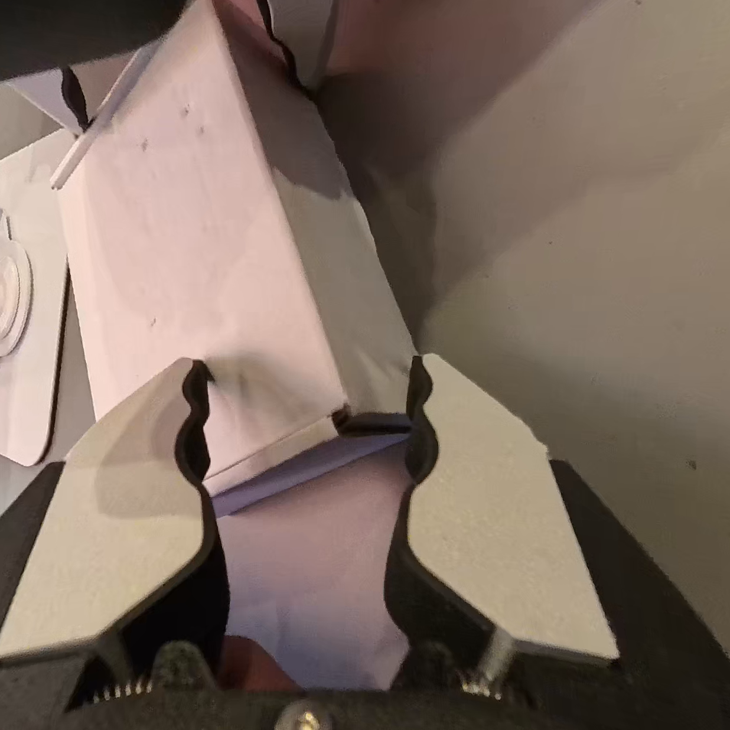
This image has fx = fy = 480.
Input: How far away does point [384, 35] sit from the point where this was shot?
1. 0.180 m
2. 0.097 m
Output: 1. 0.180 m
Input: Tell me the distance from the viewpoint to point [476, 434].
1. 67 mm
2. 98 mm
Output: 2. 98 mm
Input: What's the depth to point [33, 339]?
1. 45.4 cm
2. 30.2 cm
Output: 2. 30.2 cm
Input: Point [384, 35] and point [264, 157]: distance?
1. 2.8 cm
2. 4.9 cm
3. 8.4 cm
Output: 3. 8.4 cm
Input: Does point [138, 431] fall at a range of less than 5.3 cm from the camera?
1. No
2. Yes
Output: 1. No
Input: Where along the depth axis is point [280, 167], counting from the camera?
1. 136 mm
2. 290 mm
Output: 1. 136 mm
